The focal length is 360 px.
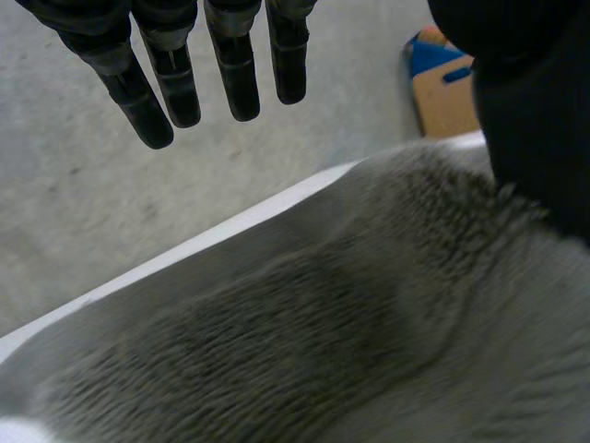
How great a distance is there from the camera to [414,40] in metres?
1.203

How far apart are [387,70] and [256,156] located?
2.107 ft

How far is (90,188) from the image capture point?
53.7 cm

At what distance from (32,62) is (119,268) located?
1.025 ft

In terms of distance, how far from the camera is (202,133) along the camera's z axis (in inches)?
26.53

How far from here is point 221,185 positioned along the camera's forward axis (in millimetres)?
695

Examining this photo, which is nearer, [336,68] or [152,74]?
[152,74]

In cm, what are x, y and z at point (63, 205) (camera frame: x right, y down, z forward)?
(-33.1, -2.7, 51.0)

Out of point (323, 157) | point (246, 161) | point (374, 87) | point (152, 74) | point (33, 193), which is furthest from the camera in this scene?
point (374, 87)

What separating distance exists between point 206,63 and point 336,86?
393 mm

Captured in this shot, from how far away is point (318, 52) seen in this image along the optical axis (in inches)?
36.45

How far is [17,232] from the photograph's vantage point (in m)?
0.471

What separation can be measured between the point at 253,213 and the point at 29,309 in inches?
14.20

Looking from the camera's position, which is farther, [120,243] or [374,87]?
[374,87]

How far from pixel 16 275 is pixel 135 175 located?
0.214 meters

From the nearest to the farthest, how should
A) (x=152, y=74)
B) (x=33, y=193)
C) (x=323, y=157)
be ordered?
(x=33, y=193) < (x=152, y=74) < (x=323, y=157)

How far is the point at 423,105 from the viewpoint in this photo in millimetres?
1201

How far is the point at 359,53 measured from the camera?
1.052 m

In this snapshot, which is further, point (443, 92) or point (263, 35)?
point (443, 92)

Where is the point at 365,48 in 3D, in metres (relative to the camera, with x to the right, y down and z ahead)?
(0.207, -0.525, 1.073)

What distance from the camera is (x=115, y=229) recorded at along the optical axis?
556 millimetres

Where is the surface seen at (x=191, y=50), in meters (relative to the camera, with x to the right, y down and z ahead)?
(-0.196, -0.327, 0.674)

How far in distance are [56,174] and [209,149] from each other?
0.257 meters
